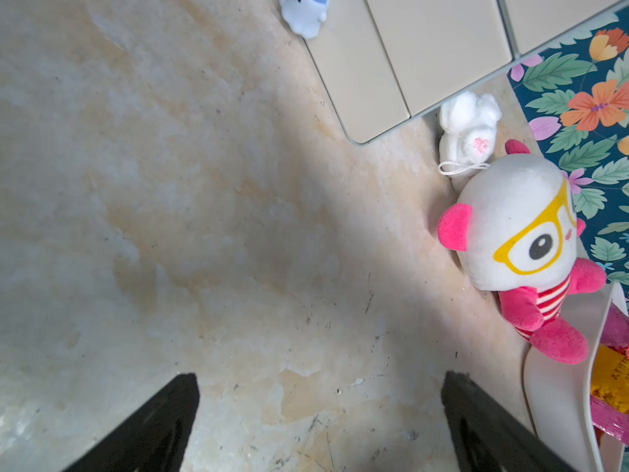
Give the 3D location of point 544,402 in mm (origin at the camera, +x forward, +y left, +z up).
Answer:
(306, -280, -190)

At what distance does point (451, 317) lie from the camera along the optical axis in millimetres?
255

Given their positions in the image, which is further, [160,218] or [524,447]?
[160,218]

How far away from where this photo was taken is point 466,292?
0.892ft

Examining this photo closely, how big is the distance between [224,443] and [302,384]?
0.165 feet

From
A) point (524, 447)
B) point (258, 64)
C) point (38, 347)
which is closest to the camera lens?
point (524, 447)

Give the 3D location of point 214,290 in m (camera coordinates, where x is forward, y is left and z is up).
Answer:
(0.147, 0.054, -0.028)

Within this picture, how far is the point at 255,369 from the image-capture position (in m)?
0.154

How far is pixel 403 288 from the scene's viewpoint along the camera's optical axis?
0.730 ft

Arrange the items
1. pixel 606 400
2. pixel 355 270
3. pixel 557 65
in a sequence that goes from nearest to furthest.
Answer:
1. pixel 355 270
2. pixel 606 400
3. pixel 557 65

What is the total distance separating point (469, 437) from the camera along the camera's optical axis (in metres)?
0.083

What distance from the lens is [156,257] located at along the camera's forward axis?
13.5 cm

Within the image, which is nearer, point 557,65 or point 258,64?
point 258,64

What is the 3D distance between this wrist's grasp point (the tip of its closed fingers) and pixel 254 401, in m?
0.079

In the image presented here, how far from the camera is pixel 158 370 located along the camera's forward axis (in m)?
0.131

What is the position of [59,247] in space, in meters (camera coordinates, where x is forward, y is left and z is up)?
(0.117, 0.109, -0.004)

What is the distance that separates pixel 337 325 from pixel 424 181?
0.506 ft

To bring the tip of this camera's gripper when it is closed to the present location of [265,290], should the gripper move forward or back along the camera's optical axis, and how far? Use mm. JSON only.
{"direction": "forward", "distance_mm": 66}

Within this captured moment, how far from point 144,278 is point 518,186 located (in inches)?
10.38

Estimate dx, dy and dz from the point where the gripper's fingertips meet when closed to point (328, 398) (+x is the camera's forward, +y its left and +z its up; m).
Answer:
(0.082, -0.005, -0.052)

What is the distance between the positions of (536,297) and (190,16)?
0.343 m

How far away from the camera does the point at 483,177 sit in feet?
0.740

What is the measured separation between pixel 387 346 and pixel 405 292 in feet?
0.148

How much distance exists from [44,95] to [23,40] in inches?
0.86

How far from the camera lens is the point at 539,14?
0.322 ft

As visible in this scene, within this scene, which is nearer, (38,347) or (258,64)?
(38,347)

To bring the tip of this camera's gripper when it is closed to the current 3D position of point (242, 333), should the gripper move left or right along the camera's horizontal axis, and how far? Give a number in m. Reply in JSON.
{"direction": "left", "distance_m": 0.046}
